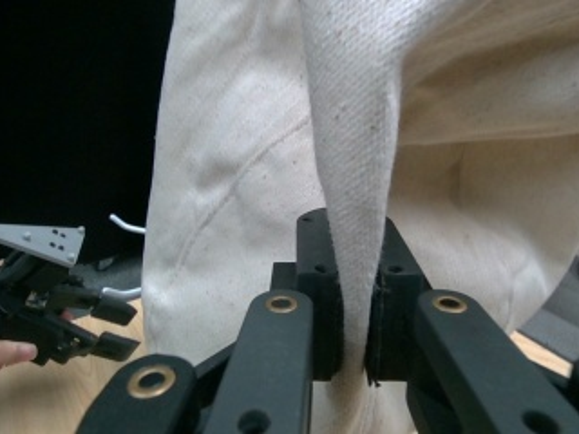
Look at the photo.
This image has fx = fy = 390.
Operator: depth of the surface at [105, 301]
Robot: I'd estimate 16.2 inches.
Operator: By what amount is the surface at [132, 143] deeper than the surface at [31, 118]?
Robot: Close to 7.7 inches.
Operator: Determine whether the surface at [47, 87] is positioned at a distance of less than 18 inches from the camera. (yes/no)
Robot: No
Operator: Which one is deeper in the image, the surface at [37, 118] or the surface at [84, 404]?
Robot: The farther one is the surface at [37, 118].
